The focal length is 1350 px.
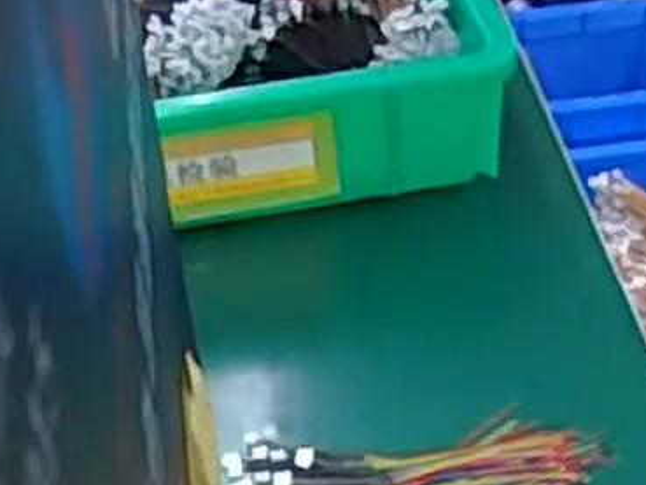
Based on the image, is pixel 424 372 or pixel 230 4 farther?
pixel 230 4

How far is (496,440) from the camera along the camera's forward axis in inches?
19.40

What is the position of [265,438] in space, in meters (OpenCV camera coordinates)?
(-0.021, 0.073, 0.507)

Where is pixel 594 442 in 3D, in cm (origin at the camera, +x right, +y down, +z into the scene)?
(9.8, 7.2, 48.9)

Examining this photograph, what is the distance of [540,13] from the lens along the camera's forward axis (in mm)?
1299

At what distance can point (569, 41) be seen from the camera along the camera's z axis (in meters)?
1.280

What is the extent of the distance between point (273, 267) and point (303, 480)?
0.137 m

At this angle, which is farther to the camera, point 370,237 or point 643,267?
point 643,267

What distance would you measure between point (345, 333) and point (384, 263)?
1.65 inches

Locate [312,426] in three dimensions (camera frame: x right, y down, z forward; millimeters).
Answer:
(-4, 70, 517)

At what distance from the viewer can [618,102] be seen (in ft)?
3.889

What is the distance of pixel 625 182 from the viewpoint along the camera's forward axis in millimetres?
1123

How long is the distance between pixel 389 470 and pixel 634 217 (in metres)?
0.673

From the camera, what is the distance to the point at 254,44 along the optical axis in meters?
0.632

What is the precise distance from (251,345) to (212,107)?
0.326 ft

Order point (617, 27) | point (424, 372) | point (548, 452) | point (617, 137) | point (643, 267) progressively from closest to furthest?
point (548, 452)
point (424, 372)
point (643, 267)
point (617, 137)
point (617, 27)

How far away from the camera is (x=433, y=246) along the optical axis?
59.0 cm

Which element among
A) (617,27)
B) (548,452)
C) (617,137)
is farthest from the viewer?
(617,27)

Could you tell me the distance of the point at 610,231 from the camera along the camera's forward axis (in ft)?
3.562

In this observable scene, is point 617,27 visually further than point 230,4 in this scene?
Yes

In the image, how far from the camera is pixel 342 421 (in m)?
0.520

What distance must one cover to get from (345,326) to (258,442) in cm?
8.0

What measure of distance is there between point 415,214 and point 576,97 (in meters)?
0.617
